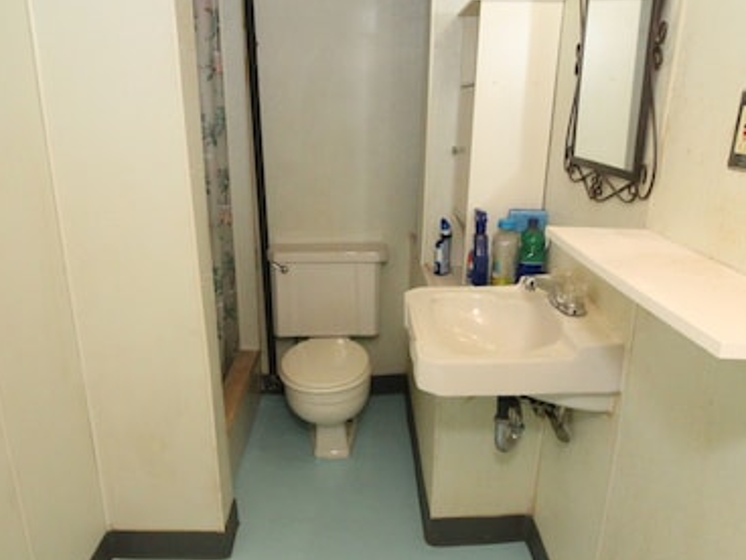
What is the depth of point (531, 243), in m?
1.871
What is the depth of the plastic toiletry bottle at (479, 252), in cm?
197.5
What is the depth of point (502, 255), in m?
1.964
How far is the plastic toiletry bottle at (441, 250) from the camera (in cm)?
229.7
